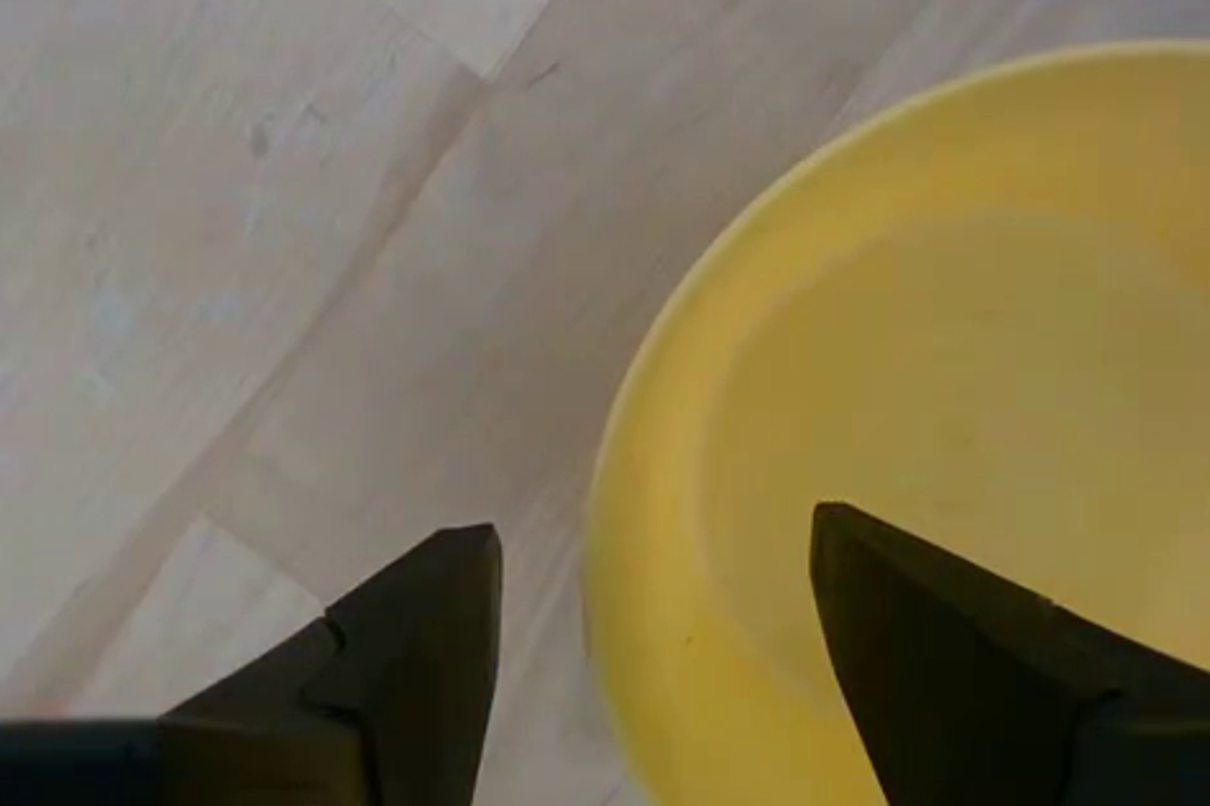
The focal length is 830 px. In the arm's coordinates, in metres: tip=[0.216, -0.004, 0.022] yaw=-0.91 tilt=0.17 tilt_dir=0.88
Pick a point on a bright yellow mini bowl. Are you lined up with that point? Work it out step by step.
Bright yellow mini bowl: at (1016, 333)
Going straight down, the gripper lands at: (641, 480)
Offset right in the image ≈ 0.063 m
Offset up in the image ≈ 0.022 m
Image right, in the arm's axes = (cos(yaw), sin(yaw)) = (cos(-0.91), sin(-0.91)) = (0.614, -0.790)
Image up, in the arm's axes = (-sin(yaw), cos(yaw)) = (0.790, 0.614)
Move = offset right * image right + offset up * image up = 0.063 * (0.614, -0.790) + 0.022 * (0.790, 0.614) = (0.056, -0.036) m
Target = tip + move = (0.216, -0.004) + (0.056, -0.036) = (0.272, -0.040) m
Distance to move = sqrt(0.056^2 + (-0.036)^2) = 0.067 m
Lined up (within 0.02 m)? 0.067 >= 0.02, so no
